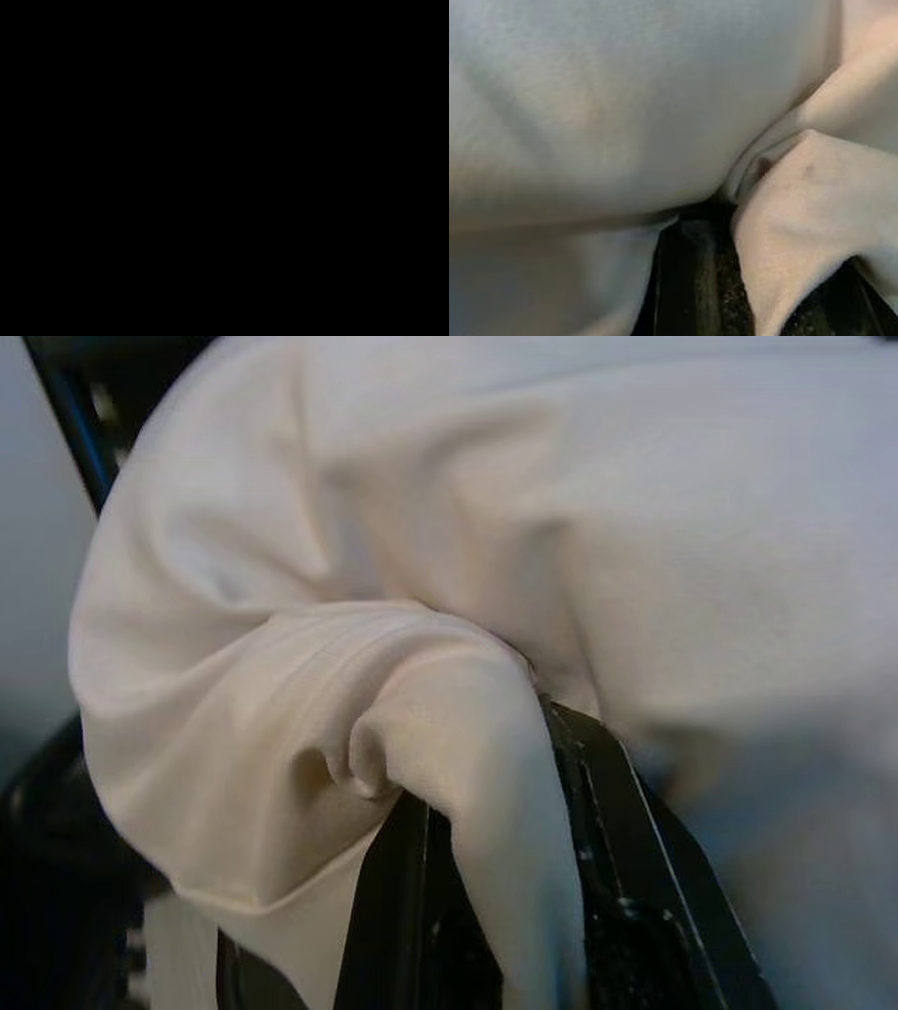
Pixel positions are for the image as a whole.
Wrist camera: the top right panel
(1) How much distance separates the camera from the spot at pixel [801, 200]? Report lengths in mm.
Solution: around 72mm
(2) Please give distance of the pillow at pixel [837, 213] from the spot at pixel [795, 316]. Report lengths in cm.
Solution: around 1.7cm
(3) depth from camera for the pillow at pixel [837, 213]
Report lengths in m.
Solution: around 0.071m
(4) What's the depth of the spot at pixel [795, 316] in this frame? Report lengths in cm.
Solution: around 6.2cm
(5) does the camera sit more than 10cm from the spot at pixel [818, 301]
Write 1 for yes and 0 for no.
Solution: 0
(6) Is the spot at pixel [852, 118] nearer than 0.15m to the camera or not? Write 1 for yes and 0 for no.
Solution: 1
